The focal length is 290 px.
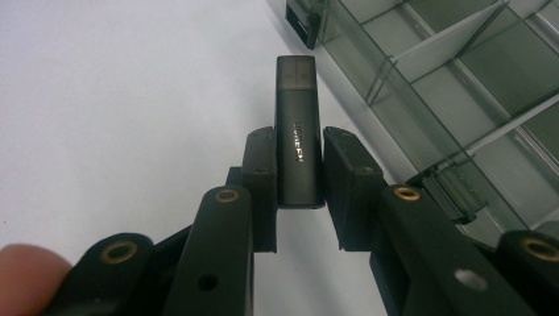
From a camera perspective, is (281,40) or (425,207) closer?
(425,207)

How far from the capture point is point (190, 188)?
14.9 centimetres

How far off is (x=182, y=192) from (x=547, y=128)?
0.186 meters

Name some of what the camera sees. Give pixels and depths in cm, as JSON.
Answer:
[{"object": "stick", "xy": [298, 141], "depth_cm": 9.8}]

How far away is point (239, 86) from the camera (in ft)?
0.546

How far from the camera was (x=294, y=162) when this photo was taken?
0.095m

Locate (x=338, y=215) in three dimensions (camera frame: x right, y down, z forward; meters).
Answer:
(0.017, 0.017, 0.085)

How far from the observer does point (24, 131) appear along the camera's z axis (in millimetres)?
161

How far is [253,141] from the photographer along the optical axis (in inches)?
3.61

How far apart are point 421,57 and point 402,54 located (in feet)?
0.069

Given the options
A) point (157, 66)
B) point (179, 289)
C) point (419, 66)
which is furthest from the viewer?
point (157, 66)

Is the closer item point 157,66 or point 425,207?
point 425,207

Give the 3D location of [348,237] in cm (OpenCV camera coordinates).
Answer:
(2.0, 2.3, 8.1)

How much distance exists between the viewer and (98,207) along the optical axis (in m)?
0.148

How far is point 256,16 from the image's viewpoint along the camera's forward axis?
181 mm

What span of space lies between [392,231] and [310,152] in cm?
4.0

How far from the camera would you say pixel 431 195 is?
0.423 ft

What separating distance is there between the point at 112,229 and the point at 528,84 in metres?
0.217
